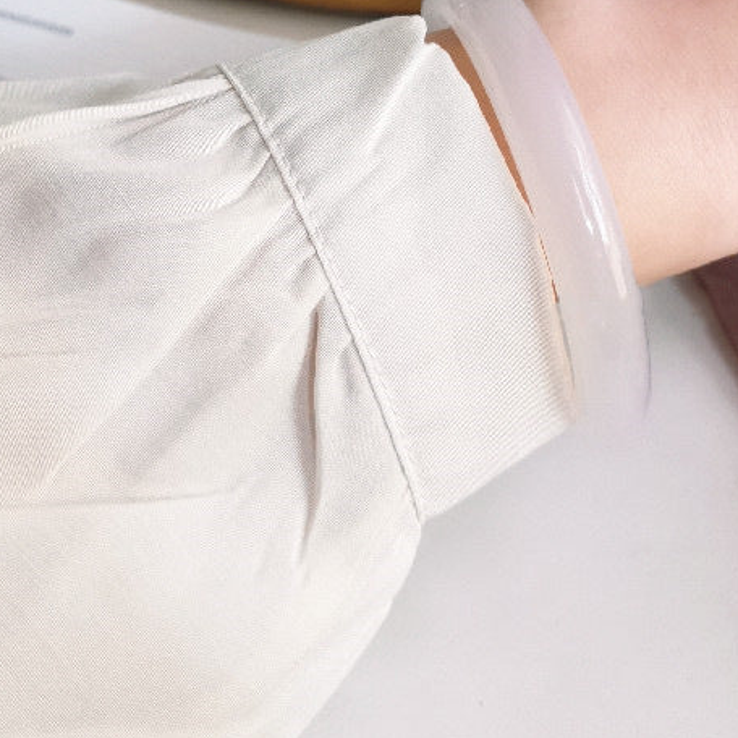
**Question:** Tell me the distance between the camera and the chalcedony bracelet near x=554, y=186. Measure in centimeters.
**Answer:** 28.7cm

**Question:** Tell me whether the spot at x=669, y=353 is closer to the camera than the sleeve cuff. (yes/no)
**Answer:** no

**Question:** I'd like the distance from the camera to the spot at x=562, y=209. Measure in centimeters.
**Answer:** 28.7cm

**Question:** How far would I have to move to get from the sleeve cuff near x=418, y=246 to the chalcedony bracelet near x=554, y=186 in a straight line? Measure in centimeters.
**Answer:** 2.4cm

